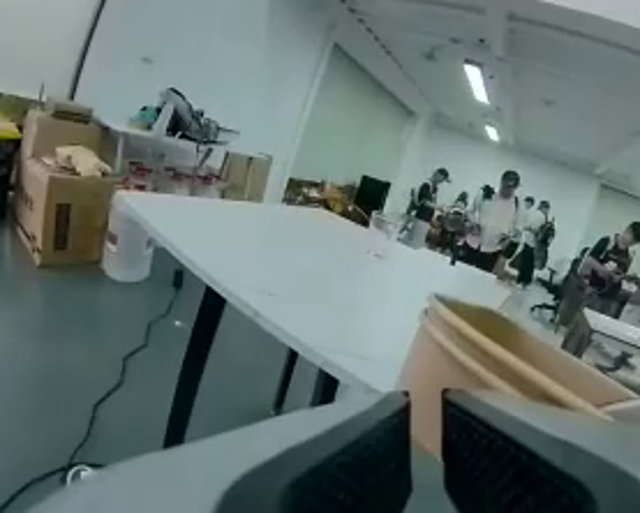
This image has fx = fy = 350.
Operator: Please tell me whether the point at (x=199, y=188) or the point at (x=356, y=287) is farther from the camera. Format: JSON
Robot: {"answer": "point at (x=199, y=188)"}
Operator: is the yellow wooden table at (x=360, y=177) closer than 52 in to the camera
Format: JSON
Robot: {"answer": null}
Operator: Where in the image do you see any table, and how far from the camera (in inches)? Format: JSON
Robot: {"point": [280, 276], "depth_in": 21.6}
